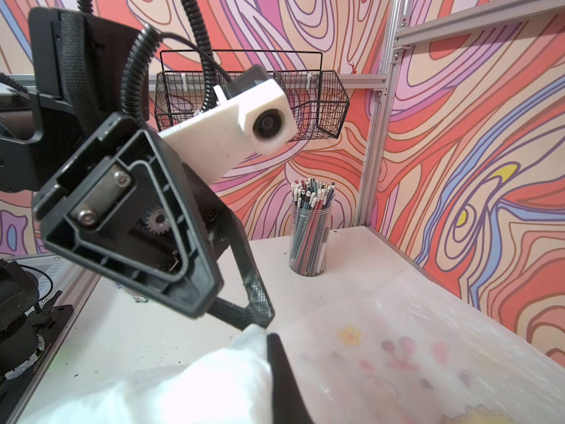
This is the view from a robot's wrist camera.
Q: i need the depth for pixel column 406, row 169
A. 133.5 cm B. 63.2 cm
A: B.
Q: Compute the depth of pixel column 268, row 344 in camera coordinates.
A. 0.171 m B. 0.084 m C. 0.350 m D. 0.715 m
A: B.
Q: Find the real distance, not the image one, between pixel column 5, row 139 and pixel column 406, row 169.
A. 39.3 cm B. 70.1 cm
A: B.
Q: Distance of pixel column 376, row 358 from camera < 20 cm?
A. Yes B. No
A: B.
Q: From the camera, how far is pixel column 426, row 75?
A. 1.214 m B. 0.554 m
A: B.
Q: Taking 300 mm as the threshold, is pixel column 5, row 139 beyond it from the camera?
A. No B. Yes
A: A.
